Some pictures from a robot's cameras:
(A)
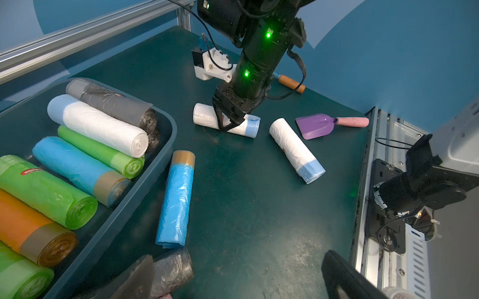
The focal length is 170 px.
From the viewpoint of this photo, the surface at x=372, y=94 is 49 cm away.
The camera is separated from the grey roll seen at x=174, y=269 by 21 cm.
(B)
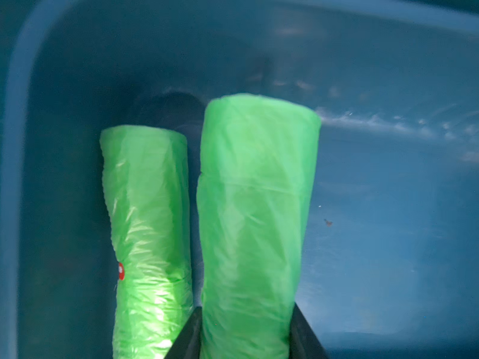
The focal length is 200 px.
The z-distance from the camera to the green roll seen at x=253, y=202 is 7 cm.
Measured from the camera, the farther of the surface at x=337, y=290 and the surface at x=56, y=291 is the surface at x=337, y=290.
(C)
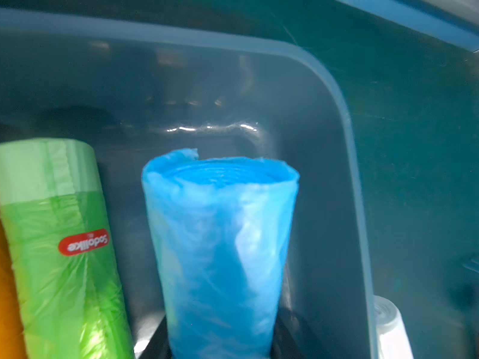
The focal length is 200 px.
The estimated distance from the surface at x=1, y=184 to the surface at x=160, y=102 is 9 cm.
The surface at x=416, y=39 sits 31 cm from the camera.
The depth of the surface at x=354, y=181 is 13 cm.
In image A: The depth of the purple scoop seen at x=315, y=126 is 42 cm.
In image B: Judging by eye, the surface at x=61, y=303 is 10 cm from the camera.
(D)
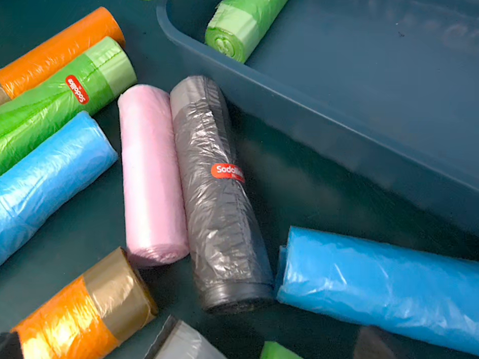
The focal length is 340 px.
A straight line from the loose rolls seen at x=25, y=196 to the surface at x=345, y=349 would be 23 cm long.
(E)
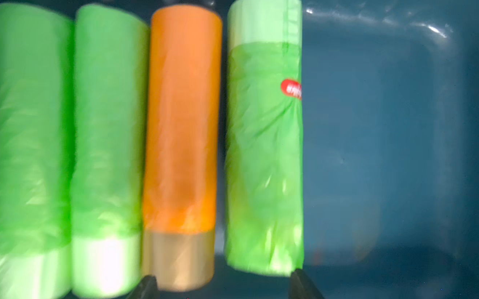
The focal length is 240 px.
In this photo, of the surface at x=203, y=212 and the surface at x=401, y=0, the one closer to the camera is the surface at x=203, y=212.
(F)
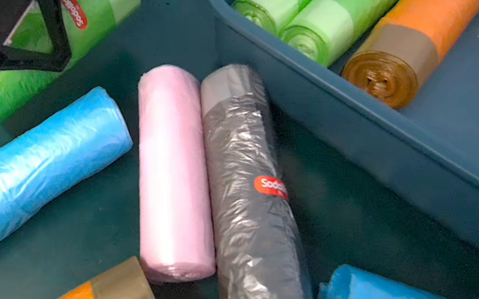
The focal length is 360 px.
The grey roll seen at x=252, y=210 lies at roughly 20 cm from the camera.
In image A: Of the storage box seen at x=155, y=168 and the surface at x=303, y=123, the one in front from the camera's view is the storage box seen at x=155, y=168.
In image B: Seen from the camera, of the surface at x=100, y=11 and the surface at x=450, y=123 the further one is the surface at x=450, y=123.
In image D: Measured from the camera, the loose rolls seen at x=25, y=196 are 22 cm away.
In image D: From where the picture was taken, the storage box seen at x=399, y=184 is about 23 cm away.
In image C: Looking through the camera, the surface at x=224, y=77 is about 12 cm away.
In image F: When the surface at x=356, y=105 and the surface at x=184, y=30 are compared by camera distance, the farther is the surface at x=184, y=30.
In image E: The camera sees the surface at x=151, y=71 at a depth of 14 cm.
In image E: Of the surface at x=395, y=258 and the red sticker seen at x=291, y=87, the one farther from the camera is the surface at x=395, y=258.
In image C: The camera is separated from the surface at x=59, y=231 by 9 cm.
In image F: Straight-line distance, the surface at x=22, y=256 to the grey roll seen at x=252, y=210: 15 cm.
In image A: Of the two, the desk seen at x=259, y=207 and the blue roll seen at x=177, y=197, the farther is the desk.
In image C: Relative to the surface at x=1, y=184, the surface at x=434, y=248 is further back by 23 cm.
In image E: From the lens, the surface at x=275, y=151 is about 13 cm away.
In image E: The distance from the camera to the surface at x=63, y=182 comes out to 13 cm.
